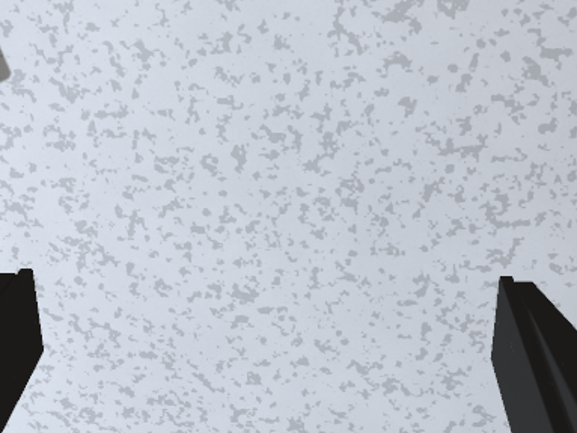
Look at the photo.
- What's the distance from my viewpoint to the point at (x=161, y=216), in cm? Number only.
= 30.5
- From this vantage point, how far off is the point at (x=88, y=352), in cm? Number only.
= 33.8
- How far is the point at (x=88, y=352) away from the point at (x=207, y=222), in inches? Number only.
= 2.9
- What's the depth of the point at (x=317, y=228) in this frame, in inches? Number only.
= 11.7
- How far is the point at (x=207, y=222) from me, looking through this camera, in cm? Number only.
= 30.3
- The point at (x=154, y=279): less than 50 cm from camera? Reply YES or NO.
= YES.
